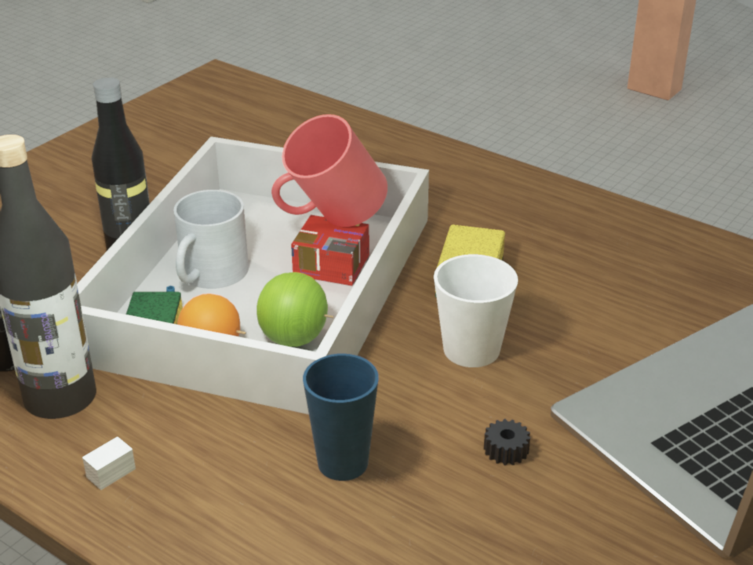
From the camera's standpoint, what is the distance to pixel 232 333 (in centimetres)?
124.3

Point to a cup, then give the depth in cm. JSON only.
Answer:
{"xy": [474, 320], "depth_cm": 121.3}

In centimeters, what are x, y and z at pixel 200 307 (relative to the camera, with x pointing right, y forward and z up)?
(-18.7, 123.3, -2.6)

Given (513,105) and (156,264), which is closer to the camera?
(156,264)

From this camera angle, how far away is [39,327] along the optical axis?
1128mm

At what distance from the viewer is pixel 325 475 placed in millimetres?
1124

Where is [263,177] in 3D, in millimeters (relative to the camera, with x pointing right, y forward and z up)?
(-149, 1535, 139)

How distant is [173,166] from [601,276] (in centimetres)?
61.9

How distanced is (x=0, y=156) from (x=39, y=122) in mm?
2396

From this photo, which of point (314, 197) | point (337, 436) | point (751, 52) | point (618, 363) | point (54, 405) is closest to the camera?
point (337, 436)

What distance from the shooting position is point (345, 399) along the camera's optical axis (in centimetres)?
112.9

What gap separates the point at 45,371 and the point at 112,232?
28.2 cm

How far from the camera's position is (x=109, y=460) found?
1.108 m

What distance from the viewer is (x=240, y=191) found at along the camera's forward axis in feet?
5.115

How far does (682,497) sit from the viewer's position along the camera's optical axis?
1086 mm

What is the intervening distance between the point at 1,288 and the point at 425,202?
0.570 metres

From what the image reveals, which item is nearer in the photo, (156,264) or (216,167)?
(156,264)

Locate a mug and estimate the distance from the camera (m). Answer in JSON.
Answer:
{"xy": [211, 244], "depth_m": 1.342}

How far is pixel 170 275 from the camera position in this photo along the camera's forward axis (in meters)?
1.402
